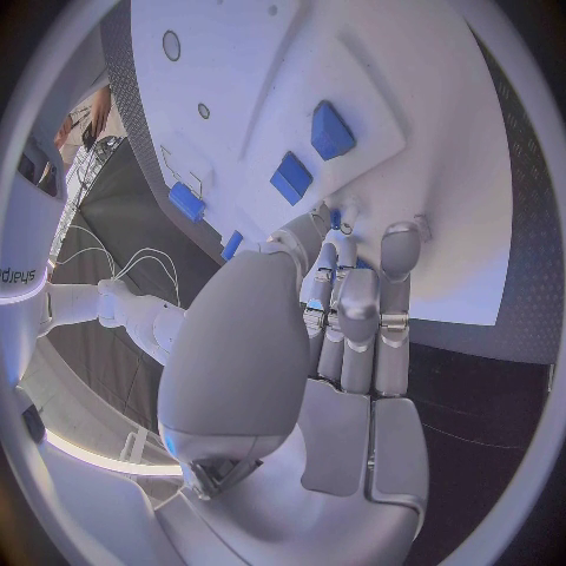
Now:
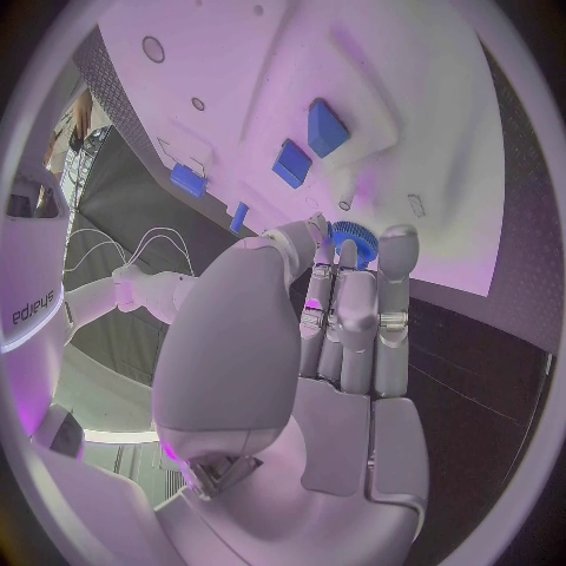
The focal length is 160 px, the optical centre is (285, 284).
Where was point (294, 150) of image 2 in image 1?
[294, 163]
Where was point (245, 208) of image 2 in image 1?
[239, 237]
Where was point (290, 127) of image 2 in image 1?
[292, 138]
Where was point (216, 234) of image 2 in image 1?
[207, 266]
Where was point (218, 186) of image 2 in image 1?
[214, 213]
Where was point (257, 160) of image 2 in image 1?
[255, 181]
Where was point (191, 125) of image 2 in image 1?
[195, 137]
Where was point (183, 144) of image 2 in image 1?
[184, 156]
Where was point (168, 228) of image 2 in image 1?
[160, 251]
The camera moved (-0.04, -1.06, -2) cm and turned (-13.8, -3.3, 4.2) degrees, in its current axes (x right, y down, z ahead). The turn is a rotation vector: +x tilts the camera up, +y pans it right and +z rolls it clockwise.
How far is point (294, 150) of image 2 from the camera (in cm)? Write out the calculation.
Same point in image 1: (294, 163)
Lens distortion: too large to triangulate
Estimated depth ≈ 9.4 cm
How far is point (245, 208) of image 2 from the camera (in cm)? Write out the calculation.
Same point in image 1: (239, 237)
Lens distortion: too large to triangulate
Estimated depth ≈ 22.7 cm
